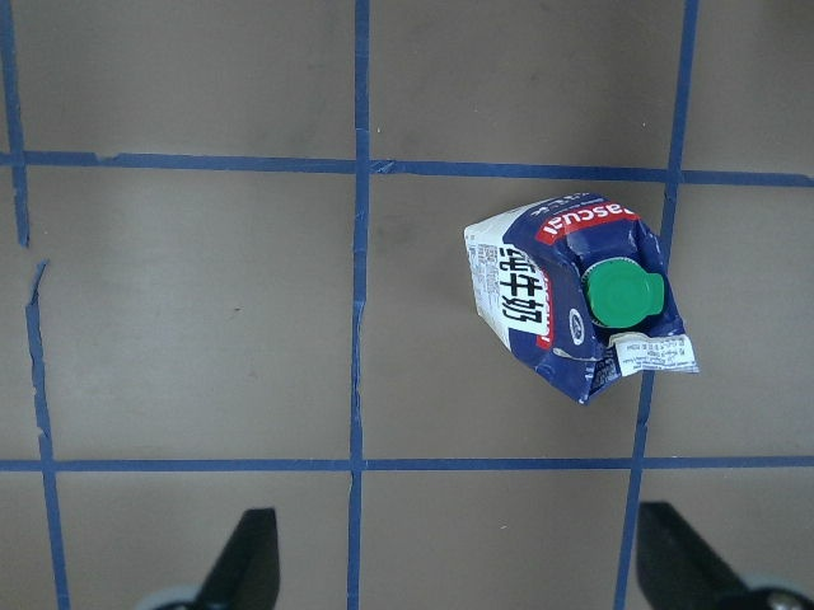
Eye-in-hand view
[request] Move the end effector until it points at the green cap — how far in each direction, sideways and vertical, in mm?
[reply] 85 mm to the right and 53 mm up
